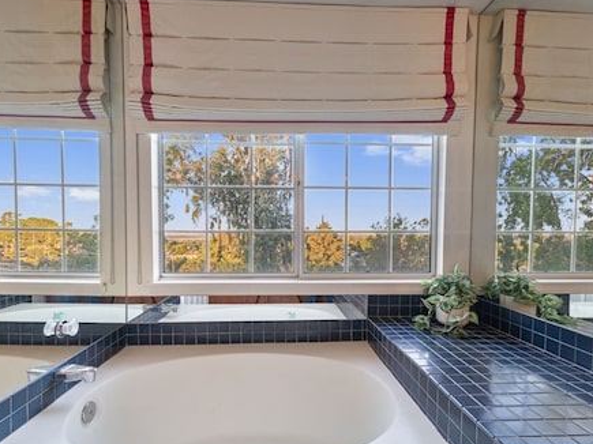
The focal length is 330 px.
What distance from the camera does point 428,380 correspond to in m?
1.02

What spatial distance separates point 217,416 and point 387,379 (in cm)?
80

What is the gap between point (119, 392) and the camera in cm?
129

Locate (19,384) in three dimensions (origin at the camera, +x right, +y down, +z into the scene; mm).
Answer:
(-907, 536, 1027)

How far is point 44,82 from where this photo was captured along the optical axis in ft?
4.60

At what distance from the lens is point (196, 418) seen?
1.44m

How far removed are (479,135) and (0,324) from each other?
223 centimetres

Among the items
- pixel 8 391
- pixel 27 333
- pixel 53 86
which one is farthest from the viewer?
pixel 53 86

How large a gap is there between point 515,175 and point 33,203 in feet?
7.06

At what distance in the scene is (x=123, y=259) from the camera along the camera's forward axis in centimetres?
161

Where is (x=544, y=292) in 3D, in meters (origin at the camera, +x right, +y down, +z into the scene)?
(0.98, 0.29, 1.33)

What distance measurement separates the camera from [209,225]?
1.76 meters

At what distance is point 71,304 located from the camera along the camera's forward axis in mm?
1381

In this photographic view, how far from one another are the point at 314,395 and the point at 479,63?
70.4 inches

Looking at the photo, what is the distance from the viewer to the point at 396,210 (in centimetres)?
182

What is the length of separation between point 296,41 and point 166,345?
5.22 feet

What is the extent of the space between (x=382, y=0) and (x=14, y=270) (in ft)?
6.51

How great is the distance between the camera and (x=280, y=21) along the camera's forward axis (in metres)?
1.59

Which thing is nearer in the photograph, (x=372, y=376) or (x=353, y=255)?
(x=372, y=376)

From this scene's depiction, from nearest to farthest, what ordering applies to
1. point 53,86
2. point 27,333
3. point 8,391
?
point 8,391 → point 27,333 → point 53,86

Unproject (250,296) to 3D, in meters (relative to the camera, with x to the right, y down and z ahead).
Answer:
(-0.24, 0.39, 1.68)

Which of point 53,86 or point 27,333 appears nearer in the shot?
point 27,333
